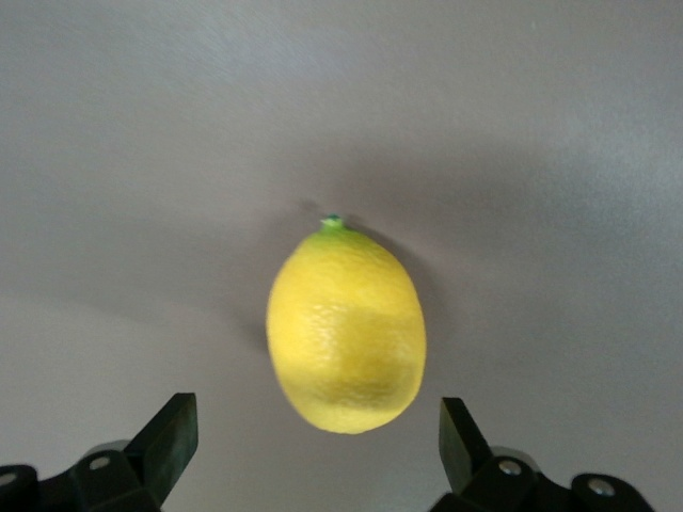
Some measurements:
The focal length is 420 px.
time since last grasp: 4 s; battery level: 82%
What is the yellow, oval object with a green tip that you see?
A lemon
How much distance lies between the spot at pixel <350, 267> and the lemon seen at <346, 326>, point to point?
The distance is about 0.023 metres.
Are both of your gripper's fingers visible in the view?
Yes, both of your gripper's fingers are visible.
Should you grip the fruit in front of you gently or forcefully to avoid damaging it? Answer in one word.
Gently
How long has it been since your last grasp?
It has been 4 seconds since my last grasp.
